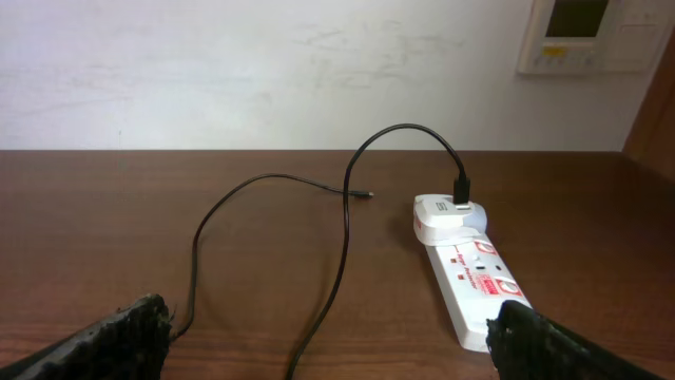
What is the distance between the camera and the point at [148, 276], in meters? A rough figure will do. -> The camera is 0.34 meters from the point at [148, 276].
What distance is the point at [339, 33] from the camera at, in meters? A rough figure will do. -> About 0.53 meters.
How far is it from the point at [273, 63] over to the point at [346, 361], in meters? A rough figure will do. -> 0.45 meters
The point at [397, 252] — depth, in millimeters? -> That's 381 millimeters.
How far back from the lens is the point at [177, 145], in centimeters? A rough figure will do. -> Approximately 62 centimeters.
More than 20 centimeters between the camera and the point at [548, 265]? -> Yes
